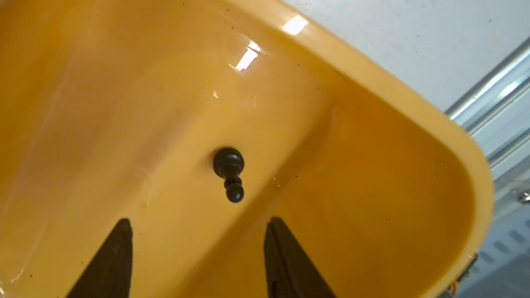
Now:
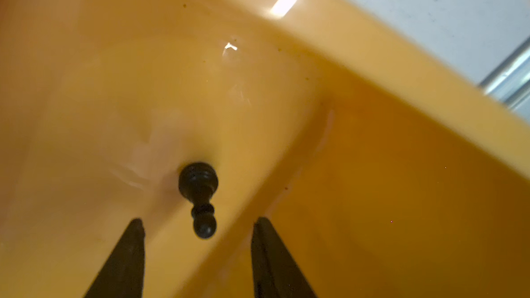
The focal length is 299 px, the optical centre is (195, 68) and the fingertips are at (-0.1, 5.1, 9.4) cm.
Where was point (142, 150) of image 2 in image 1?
[184, 136]
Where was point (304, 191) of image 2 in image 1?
[310, 179]
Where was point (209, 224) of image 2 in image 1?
[238, 191]
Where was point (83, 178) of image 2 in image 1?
[139, 153]
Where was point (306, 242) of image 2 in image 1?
[313, 221]
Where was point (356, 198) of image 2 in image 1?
[351, 181]
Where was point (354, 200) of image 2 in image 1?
[350, 183]
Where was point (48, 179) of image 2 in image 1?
[112, 152]
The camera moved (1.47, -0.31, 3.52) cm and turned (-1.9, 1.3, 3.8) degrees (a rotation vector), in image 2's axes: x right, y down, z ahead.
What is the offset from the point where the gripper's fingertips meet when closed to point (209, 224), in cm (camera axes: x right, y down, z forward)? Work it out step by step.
In image 1: (238, 191)
Lens distortion: small
With the camera's turn undone = (238, 191) rotated by (1.9, -1.3, -3.8) degrees = (238, 176)
Parallax in y = 176 - 224 = -48 px
Pixels from centre = 176 - 68 = 108 px
Depth = (focal length * move down - pixels from centre * move ahead) / parallax = (299 * (-0.31) - 108 * 3.52) / (-48) = (-92.69 - 380.16) / (-48) = -472.85 / (-48) = 9.9 cm
Right of the camera ~ 0.5 cm
Down from the camera ~ 4.8 cm
Offset = (right, down, depth) - fingertips = (0.5, 4.8, 9.9) - (-0.1, 5.1, 9.4) = (0.6, -0.3, 0.5) cm
If I closed now, would that point be between the fingertips? maybe
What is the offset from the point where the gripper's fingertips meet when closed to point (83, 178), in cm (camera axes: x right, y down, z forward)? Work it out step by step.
In image 1: (139, 153)
Lens distortion: small
With the camera's turn undone = (139, 153) rotated by (1.9, -1.3, -3.8) degrees = (138, 146)
Parallax in x = 138 - 83 = 55 px
Pixels from centre = 138 - 195 = -57 px
Depth = (focal length * move right - pixels from centre * move ahead) / parallax = (299 * 1.47 - (-57) * 3.52) / 55 = (439.53 - (-200.64)) / 55 = 640.17 / 55 = 11.6 cm
Right of the camera ~ -4.4 cm
Down from the camera ~ 4.0 cm
Offset = (right, down, depth) - fingertips = (-4.4, 4.0, 11.6) - (-0.1, 5.1, 9.4) = (-4.3, -1.1, 2.2) cm
If I closed now, would that point be between the fingertips? no
